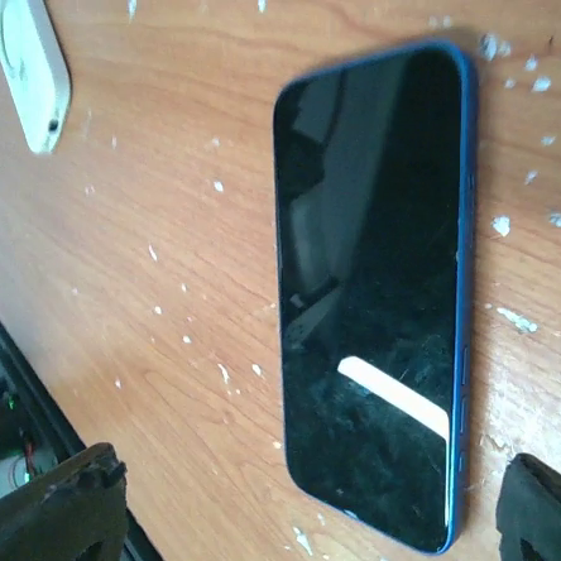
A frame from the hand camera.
Question: How long is the phone located at [377, 132], measured along its longest visible side in centimetres? Tell me briefly.
Answer: In real life, the phone located at [377, 132] is about 14.5 cm long.

Question: How much distance separates the camera from the phone located at [377, 132] in centimetres? Tell me briefly.
Answer: The estimated depth of the phone located at [377, 132] from the camera is 13.9 cm.

